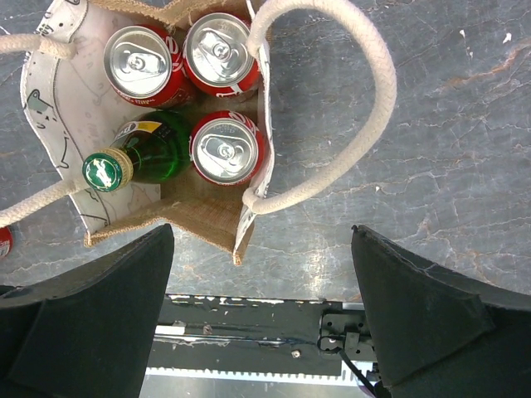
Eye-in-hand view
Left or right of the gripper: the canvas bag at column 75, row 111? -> Left
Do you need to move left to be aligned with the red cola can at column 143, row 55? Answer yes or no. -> Yes
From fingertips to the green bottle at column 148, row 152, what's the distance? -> 14.1 centimeters
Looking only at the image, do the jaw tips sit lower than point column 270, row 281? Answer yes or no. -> No
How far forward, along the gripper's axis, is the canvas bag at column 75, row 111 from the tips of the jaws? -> 15.5 centimeters
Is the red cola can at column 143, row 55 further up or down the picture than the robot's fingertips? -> Up
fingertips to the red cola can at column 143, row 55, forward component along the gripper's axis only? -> 16.4 centimeters
